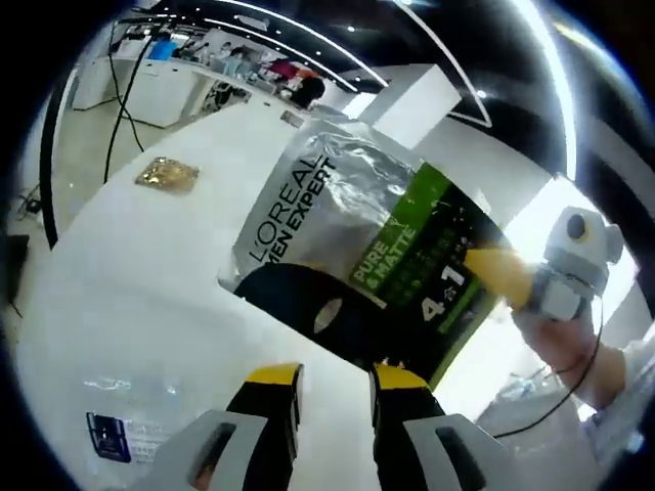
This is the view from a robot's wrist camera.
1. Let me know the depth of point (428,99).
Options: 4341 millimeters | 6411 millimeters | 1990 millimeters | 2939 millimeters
1990 millimeters
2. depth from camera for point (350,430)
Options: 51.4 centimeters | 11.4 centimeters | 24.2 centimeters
11.4 centimeters
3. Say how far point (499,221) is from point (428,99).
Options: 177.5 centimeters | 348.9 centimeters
177.5 centimeters
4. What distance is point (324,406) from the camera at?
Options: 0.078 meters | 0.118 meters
0.118 meters
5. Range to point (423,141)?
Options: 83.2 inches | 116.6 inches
116.6 inches
